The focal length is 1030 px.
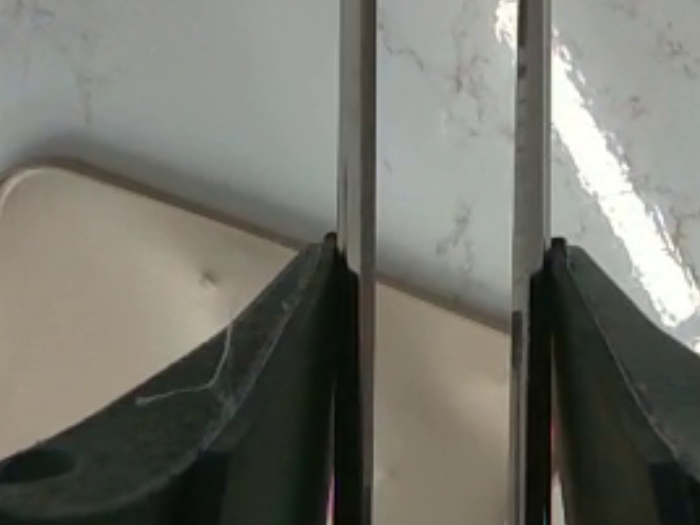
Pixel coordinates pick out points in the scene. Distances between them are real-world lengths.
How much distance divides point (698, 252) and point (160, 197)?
15.8 cm

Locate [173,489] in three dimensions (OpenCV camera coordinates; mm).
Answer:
(-10, 13, 65)

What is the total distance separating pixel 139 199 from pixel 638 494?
23.7cm

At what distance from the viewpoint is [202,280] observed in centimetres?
30.9

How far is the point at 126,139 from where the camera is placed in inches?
11.70

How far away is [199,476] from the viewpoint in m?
0.073

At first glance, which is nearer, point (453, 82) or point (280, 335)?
point (280, 335)

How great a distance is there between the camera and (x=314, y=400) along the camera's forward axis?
0.118 meters

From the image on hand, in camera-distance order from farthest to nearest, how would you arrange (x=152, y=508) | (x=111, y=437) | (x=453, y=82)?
(x=453, y=82) > (x=111, y=437) > (x=152, y=508)

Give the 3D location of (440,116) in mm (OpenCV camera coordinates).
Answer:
(26, -42, 289)

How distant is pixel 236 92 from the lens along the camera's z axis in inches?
11.46

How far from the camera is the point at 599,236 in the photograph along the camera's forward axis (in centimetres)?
29.8

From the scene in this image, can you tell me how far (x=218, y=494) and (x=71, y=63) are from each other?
9.46 inches

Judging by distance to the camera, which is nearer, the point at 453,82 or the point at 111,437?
the point at 111,437

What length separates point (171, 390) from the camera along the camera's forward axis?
97 millimetres

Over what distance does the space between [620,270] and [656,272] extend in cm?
1.1

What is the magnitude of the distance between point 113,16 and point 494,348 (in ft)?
0.481

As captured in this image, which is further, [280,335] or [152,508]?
[280,335]

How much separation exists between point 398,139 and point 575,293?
0.576 ft

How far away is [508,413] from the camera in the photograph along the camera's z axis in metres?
0.318

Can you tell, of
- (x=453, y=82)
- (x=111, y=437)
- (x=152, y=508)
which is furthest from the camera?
(x=453, y=82)

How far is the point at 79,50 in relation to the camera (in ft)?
0.951

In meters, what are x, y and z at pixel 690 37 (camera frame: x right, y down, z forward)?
(0.097, -0.063, 0.277)
